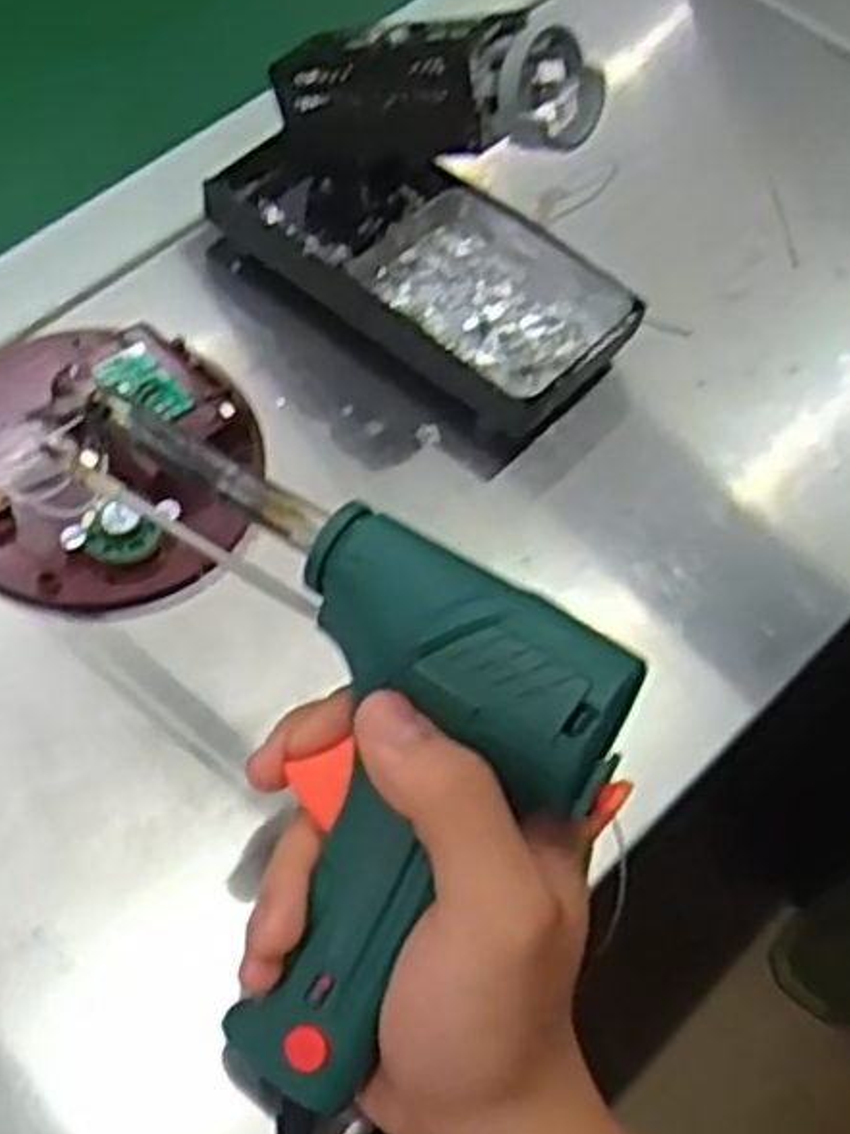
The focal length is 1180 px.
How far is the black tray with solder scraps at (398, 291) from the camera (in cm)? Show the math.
Edges: (262, 141), (584, 394)
Real span ~ 16.3 cm
Span in the image = sqrt((584 - 262)**2 + (394 - 141)**2) = 410 px
Distance from the camera = focal length * real span / span in the image = 1180 * 16.3 / 410 = 46.9 cm
